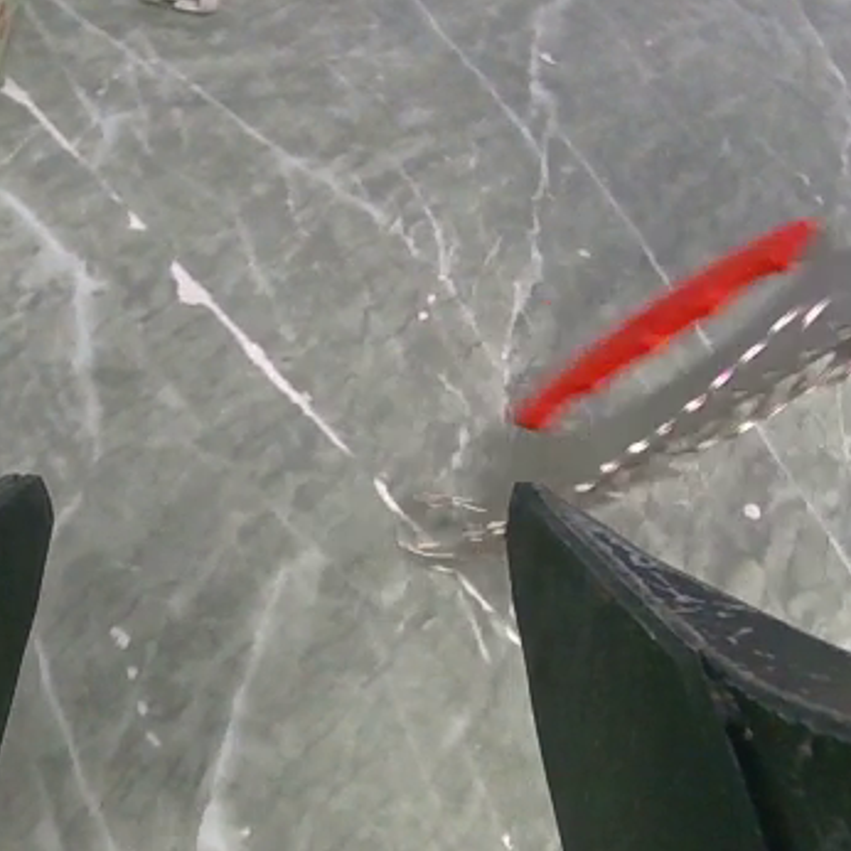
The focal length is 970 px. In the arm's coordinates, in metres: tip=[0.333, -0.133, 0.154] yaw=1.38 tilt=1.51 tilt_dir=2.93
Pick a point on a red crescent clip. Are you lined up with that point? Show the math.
Red crescent clip: at (775, 249)
Where the gripper would land if it went straight down: (207, 766)
Gap right in the image ≈ 0.153 m
Gap up in the image ≈ 0.139 m
Image right, in the arm's axes = (cos(yaw), sin(yaw)) = (cos(1.38), sin(1.38)) = (0.190, 0.982)
Image up, in the arm's axes = (-sin(yaw), cos(yaw)) = (-0.982, 0.190)
Move = gap right * image right + gap up * image up = 0.153 * (0.190, 0.982) + 0.139 * (-0.982, 0.190) = (-0.107, 0.177) m
New position = tip + move = (0.333, -0.133) + (-0.107, 0.177) = (0.226, 0.044) m
Length of the move = sqrt((-0.107)^2 + 0.177^2) = 0.207 m
Lined up (within 0.02 m)? 0.207 >= 0.02, so no
